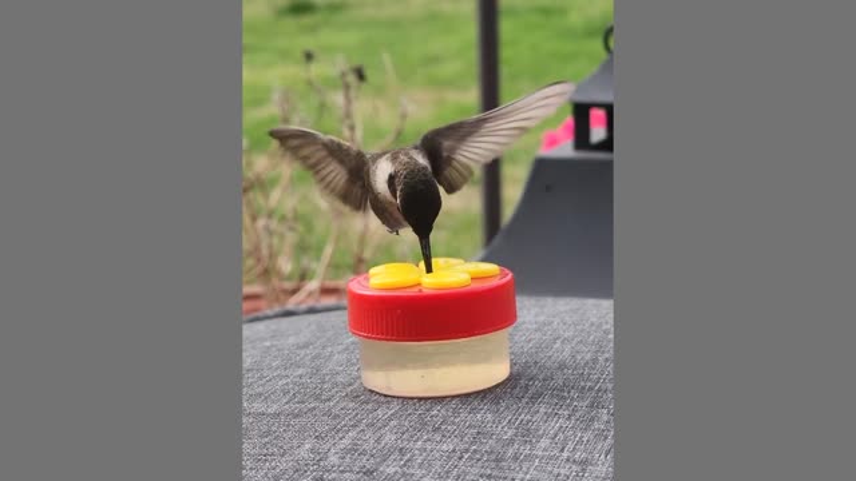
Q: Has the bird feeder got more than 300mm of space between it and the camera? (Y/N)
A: Y
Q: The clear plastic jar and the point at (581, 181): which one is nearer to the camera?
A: the clear plastic jar
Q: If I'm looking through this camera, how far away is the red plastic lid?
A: 601mm
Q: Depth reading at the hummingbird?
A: 602mm
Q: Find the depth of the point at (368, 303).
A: 609mm
